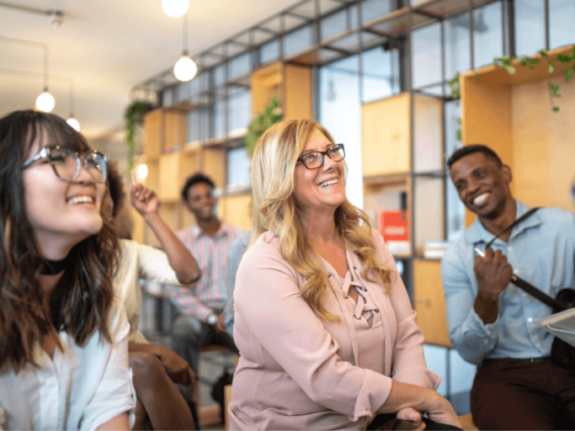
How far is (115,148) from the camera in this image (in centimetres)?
931

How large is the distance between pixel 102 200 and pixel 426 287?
99.3 inches

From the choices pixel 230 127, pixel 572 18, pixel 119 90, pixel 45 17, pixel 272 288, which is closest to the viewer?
pixel 272 288

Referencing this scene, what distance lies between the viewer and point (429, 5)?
339 cm

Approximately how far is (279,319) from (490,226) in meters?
1.41

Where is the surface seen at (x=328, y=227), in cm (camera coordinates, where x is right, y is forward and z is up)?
(15, 180, -4)

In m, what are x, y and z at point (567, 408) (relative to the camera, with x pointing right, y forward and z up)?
(1.13, 2.05, -0.78)

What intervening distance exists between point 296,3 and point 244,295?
13.2ft

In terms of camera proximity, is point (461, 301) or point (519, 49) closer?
point (461, 301)

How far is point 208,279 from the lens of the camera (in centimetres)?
394

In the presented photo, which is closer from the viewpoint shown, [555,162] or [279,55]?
[555,162]

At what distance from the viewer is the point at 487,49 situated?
3537 mm

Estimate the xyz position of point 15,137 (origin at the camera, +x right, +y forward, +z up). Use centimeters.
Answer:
(-59, 108, 17)

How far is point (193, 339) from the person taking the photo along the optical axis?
3.60 metres

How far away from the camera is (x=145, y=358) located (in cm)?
165

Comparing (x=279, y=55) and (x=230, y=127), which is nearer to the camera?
(x=279, y=55)

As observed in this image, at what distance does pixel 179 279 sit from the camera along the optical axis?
2.42 metres

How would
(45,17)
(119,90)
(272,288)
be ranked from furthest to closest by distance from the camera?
(119,90) → (45,17) → (272,288)

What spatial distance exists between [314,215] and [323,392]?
618mm

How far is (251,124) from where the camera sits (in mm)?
4196

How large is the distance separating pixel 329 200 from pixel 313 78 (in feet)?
11.4

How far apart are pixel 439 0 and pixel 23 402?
127 inches

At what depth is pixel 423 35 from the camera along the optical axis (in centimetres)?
391
